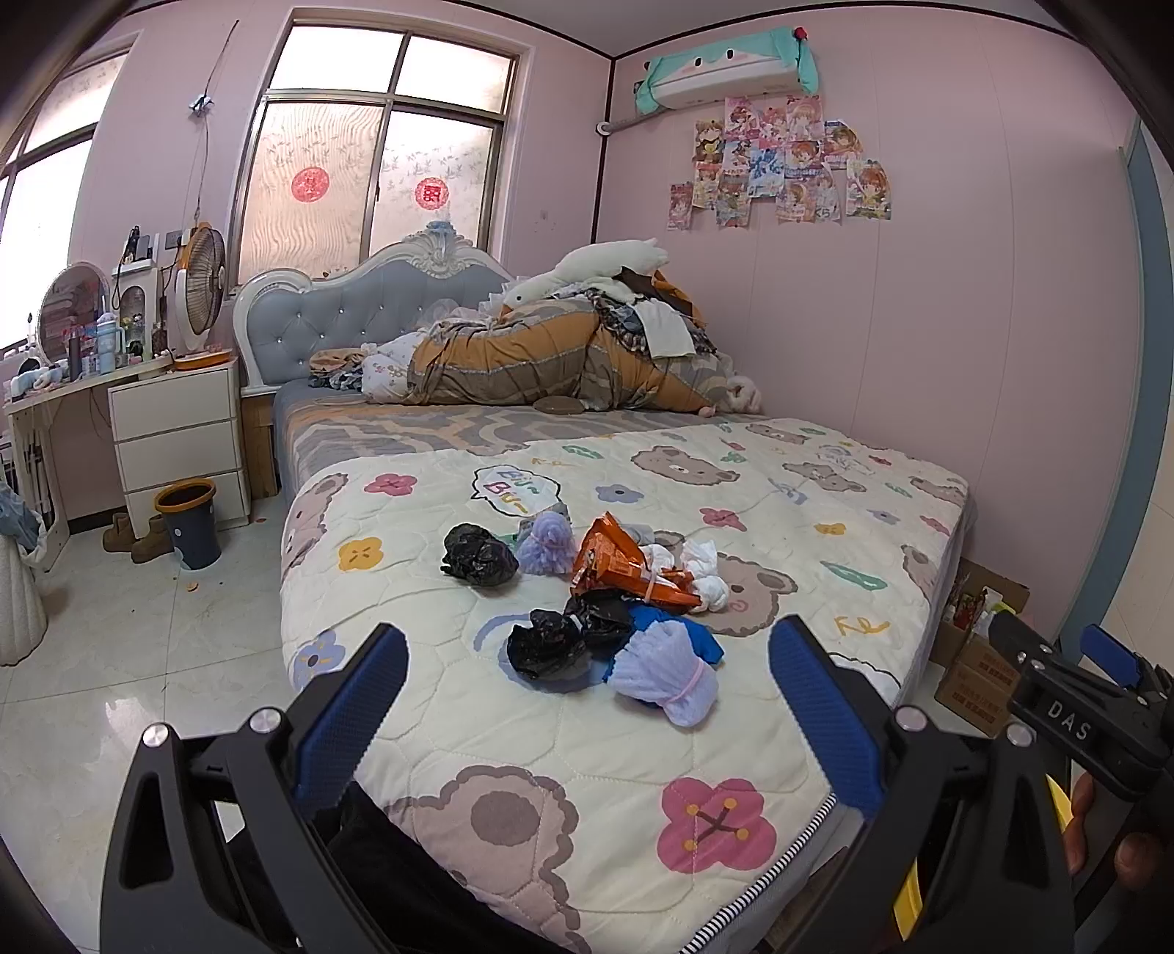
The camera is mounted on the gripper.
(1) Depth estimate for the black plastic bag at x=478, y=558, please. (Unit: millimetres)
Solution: Approximately 430 millimetres.
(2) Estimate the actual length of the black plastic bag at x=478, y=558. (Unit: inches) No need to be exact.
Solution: 3 inches end to end.
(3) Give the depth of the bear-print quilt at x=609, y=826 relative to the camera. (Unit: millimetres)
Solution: Approximately 224 millimetres.
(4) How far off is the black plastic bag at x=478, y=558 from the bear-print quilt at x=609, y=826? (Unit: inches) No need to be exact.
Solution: ~11 inches
